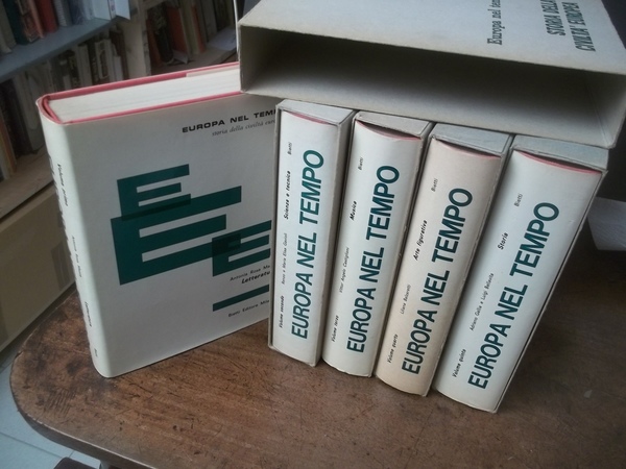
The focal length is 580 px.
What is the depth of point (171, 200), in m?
0.42
